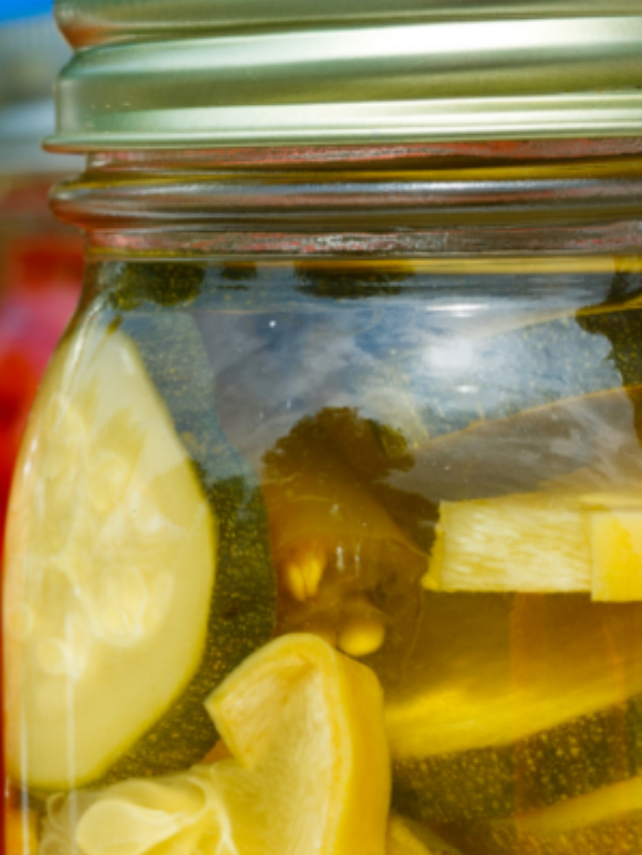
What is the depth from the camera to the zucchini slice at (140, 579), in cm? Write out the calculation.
Opposite edges: (92, 309), (89, 785)
Actual size parallel to the image plane ≈ 3.8 cm
Size in the image = sqrt((92 - 89)^2 + (785 - 309)^2) = 476 px
Focal length ≈ 5840 px
Distance = focal length * actual size / size in the image = 5840 * 3.8 / 476 = 46.6 cm
